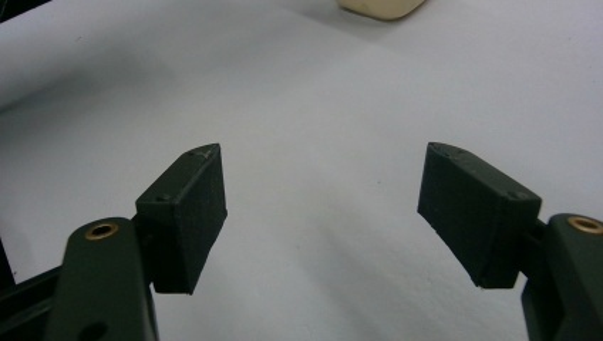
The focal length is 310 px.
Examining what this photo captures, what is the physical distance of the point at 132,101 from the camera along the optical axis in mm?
266

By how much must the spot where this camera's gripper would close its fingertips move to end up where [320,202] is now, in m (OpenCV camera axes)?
(0.003, 0.012, 0.067)

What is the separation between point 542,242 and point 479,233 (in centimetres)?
1.3

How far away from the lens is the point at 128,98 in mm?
269

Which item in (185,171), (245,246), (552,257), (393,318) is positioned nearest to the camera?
(552,257)

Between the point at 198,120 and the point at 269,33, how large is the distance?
0.392 feet

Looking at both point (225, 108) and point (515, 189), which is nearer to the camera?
point (515, 189)

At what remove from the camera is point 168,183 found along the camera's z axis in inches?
3.11

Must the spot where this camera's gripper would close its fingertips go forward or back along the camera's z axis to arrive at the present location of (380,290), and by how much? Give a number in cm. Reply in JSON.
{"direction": "forward", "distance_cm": 3.4}

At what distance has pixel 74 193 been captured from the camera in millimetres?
214

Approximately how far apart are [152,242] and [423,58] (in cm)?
23.6

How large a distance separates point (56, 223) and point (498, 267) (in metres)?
0.245

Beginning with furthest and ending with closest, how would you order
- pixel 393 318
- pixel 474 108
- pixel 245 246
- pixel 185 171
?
1. pixel 474 108
2. pixel 245 246
3. pixel 393 318
4. pixel 185 171

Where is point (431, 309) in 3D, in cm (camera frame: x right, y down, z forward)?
(5.8, 6.2, 13.7)

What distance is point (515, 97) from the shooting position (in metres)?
0.203

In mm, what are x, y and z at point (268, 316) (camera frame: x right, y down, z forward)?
(-16, 70, 147)

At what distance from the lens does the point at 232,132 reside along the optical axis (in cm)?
22.4

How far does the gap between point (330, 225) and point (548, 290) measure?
11.1cm

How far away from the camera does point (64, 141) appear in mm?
249

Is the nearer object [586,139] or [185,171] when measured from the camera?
[185,171]

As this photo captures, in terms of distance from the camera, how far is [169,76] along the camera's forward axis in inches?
11.02

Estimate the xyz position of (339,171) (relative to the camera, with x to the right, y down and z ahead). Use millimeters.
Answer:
(23, 1, 191)

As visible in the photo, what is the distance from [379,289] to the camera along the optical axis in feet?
0.480

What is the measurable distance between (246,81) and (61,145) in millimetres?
157

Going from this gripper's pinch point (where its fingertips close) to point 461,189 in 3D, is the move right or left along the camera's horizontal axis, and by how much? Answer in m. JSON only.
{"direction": "right", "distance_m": 0.035}

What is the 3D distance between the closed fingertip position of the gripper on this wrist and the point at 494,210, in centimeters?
5.4

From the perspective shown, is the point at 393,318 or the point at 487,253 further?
the point at 393,318
